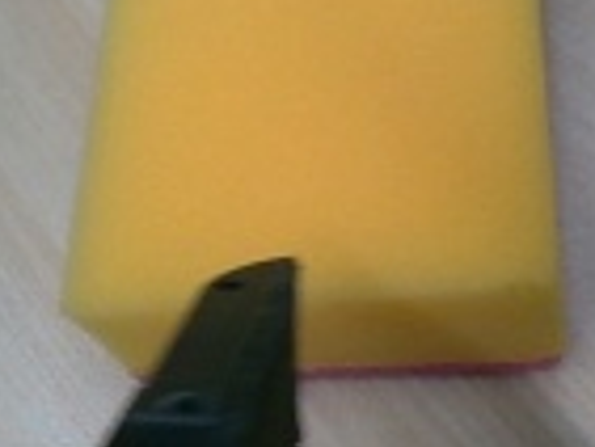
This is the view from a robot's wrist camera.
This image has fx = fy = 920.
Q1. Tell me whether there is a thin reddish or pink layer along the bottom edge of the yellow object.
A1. Yes, there is

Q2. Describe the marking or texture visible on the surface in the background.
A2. Faint streaks like wood grain

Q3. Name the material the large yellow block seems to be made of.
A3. Soft foam

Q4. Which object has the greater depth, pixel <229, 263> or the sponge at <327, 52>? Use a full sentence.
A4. Checking pixel <229, 263> against the sponge at <327, 52>, the farther from the camera turns out to be the sponge at <327, 52>.

